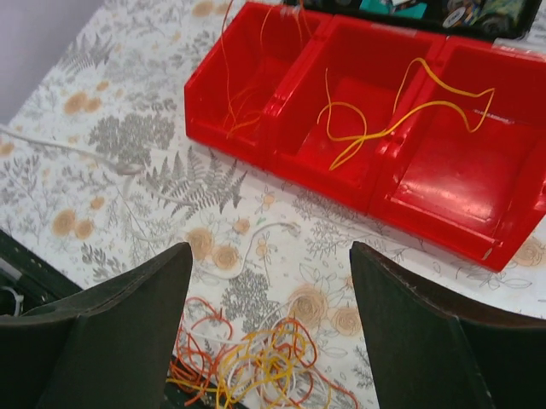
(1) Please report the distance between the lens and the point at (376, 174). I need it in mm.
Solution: 298 mm
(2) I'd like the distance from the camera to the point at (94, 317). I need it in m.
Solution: 0.070 m
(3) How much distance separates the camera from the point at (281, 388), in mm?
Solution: 312 mm
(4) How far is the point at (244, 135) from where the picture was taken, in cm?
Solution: 42.8 cm
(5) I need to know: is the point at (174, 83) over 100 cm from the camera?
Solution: Nope
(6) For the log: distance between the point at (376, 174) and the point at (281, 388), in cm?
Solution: 21.8 cm
